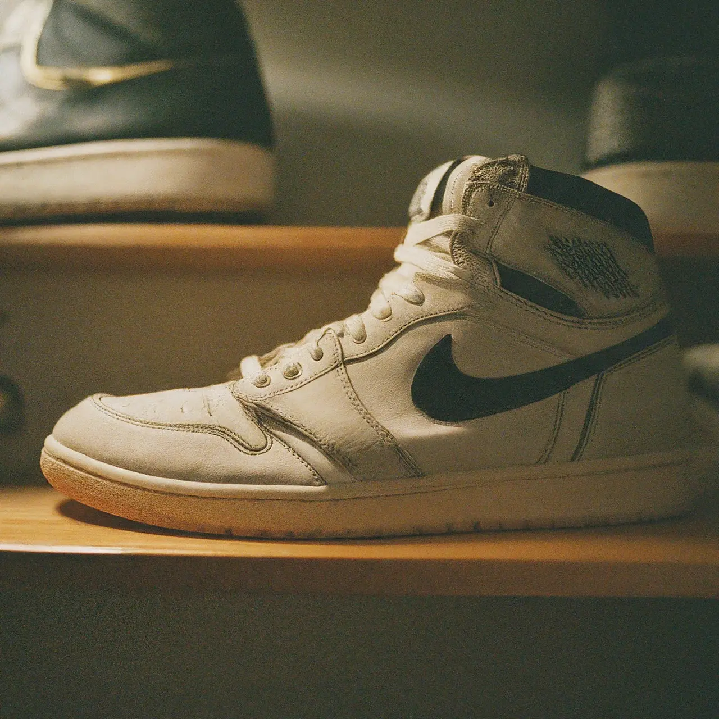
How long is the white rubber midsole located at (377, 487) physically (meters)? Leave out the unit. 0.292
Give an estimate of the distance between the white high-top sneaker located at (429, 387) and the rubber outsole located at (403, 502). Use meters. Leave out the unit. 0.054
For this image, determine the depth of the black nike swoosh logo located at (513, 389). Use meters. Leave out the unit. 0.334
